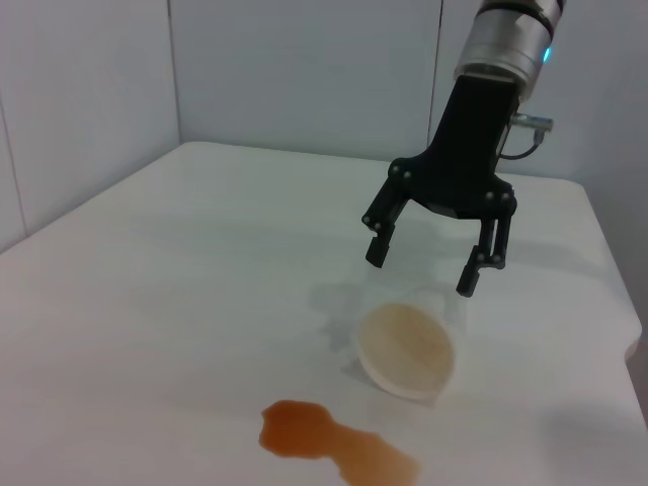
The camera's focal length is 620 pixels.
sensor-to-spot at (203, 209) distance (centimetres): 72.7
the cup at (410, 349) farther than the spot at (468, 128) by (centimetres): 6.7
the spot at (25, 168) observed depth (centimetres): 63.2
